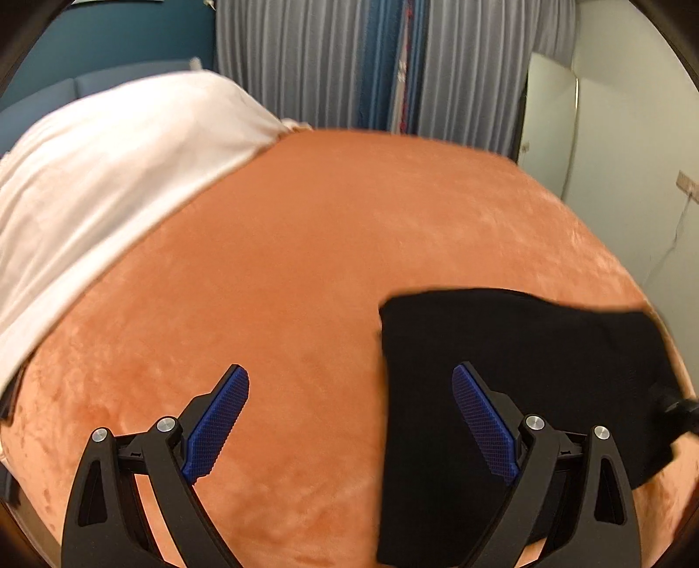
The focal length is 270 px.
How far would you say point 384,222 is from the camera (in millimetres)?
443

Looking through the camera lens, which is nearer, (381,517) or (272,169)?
(381,517)

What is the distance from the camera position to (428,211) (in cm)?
49.0

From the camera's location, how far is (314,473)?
16.5 cm

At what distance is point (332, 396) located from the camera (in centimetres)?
21.6

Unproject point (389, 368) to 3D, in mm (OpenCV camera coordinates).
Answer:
(34, 68, 233)

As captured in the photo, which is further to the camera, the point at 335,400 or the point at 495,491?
the point at 335,400

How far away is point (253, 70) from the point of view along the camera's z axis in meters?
1.415

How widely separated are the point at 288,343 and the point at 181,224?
356mm

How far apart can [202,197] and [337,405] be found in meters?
0.544

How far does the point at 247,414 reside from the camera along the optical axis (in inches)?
7.72

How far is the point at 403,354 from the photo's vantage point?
24.0 centimetres

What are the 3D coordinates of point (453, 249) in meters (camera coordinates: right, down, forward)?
(0.156, -0.066, 0.389)

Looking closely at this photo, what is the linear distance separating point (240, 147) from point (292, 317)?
0.733 m

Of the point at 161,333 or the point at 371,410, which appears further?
the point at 161,333

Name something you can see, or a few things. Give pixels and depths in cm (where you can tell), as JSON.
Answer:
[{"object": "orange bed cover", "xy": [306, 245], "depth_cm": 38.2}, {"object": "black pants", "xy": [516, 367], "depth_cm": 19.7}, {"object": "mirror panel", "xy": [551, 127]}, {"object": "white duvet", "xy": [101, 184]}]

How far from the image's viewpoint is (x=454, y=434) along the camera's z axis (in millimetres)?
161

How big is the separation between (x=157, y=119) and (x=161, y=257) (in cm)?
44.3
